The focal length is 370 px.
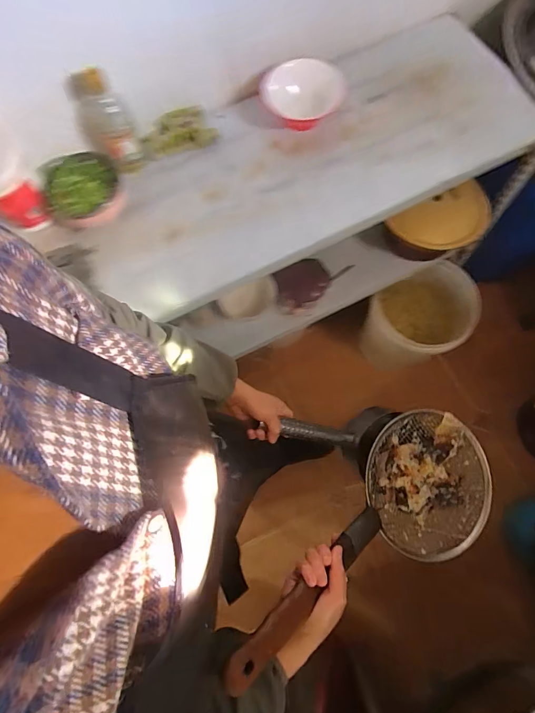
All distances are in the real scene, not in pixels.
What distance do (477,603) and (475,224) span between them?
1.080 metres

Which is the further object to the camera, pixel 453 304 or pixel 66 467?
pixel 453 304

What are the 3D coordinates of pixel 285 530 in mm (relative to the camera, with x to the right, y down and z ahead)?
(63, 607, 1287)

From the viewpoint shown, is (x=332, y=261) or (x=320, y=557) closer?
(x=320, y=557)

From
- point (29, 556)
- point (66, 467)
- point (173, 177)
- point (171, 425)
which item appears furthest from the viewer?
point (173, 177)

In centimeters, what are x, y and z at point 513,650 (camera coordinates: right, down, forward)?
(65.8, 78.6, 98.6)

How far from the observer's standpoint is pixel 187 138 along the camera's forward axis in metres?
0.783

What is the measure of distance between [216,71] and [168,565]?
94.0 centimetres

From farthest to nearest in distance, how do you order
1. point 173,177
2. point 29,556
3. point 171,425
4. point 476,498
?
1. point 173,177
2. point 476,498
3. point 171,425
4. point 29,556

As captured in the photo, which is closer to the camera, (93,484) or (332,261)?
(93,484)

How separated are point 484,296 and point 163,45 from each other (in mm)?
1424

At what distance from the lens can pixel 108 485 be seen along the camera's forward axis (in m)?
0.245

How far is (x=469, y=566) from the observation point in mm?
1164

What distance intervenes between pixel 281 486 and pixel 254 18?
1.312m

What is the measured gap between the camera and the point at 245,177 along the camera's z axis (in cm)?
76.7

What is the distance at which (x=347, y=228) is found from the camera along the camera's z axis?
2.378 ft

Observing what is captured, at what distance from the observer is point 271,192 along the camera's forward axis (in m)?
0.756

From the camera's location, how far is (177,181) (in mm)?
770

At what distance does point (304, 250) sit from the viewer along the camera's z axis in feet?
2.358

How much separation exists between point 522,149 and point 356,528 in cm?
82.0

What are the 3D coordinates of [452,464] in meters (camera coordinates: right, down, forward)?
(0.359, 0.210, 0.717)

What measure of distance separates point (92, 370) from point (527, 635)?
4.378 feet

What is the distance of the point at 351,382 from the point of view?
1.429 m
